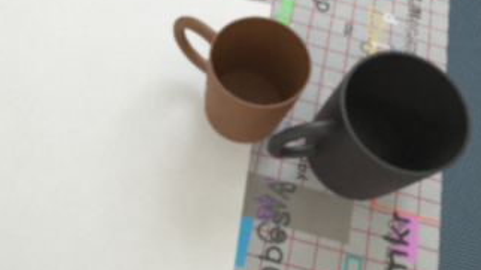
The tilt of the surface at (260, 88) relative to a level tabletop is 1°.
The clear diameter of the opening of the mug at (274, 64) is 68 millimeters.
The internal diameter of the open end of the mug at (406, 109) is 85 millimeters.
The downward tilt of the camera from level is 68°.
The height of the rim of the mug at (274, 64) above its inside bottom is 74 millimeters.
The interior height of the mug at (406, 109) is 84 millimeters.
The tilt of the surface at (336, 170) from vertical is 1°.
